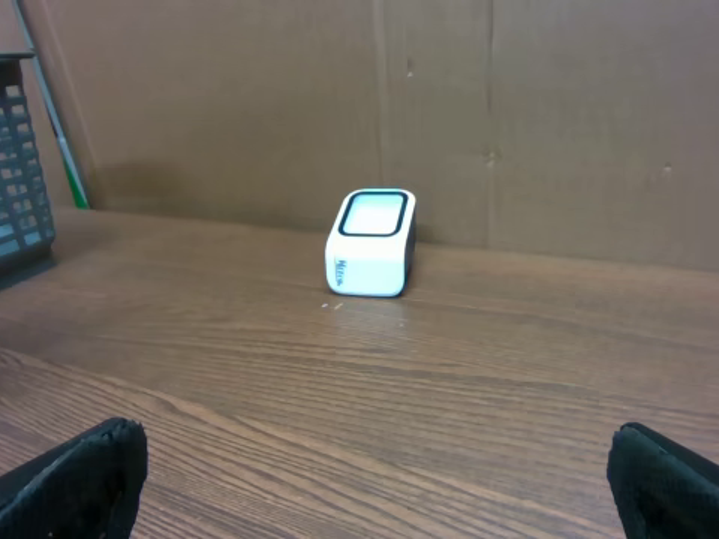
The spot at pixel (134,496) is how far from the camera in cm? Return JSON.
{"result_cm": 9.4}
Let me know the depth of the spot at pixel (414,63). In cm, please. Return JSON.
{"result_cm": 58.5}
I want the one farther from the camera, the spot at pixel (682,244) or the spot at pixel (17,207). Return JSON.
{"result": "spot at pixel (17,207)"}
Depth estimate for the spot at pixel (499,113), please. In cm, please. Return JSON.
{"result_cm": 56.3}
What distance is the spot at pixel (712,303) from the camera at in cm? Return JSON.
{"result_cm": 47.0}
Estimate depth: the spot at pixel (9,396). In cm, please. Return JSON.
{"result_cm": 43.9}
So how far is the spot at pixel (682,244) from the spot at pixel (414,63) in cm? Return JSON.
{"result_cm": 37.6}
